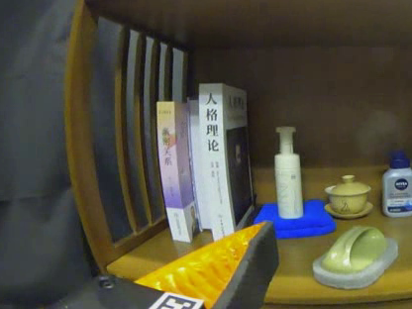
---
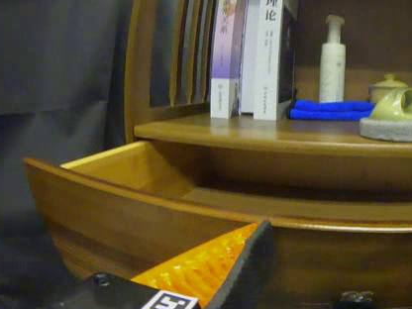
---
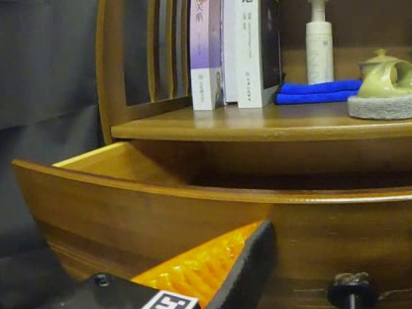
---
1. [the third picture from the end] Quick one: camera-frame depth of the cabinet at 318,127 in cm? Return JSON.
{"estimate_cm": 60.4}
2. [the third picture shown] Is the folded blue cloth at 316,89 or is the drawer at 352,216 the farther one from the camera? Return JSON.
{"estimate": "folded blue cloth"}
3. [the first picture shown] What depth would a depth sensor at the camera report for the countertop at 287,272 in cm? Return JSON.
{"estimate_cm": 38.5}
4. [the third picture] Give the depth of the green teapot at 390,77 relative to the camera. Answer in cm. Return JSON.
{"estimate_cm": 26.3}
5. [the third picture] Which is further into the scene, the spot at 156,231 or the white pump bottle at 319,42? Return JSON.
{"estimate": "white pump bottle at 319,42"}
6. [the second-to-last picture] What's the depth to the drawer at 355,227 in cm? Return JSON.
{"estimate_cm": 13.7}
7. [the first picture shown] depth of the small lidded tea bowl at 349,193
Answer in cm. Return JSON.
{"estimate_cm": 50.8}
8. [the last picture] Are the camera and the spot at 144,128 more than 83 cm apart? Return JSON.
{"estimate": false}
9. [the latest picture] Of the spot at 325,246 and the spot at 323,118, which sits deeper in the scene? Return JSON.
{"estimate": "spot at 323,118"}
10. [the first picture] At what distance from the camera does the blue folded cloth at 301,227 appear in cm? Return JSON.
{"estimate_cm": 48.5}
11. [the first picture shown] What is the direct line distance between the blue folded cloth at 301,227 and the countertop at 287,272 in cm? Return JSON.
{"estimate_cm": 12.0}
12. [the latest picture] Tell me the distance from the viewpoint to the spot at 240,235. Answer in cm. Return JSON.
{"estimate_cm": 14.6}
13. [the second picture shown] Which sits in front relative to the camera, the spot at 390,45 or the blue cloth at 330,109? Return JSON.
{"estimate": "blue cloth at 330,109"}
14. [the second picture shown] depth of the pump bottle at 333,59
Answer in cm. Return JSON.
{"estimate_cm": 49.3}
